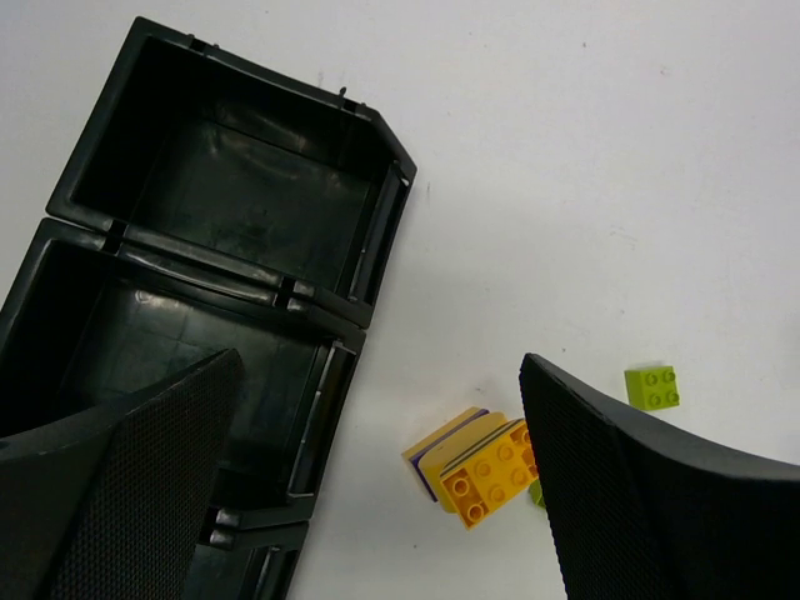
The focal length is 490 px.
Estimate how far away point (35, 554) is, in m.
0.07
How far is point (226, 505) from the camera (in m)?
0.24
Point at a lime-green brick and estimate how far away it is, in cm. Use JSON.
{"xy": [651, 386], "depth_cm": 37.5}
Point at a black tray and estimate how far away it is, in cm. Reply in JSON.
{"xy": [213, 159], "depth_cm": 33.6}
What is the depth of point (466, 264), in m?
0.37
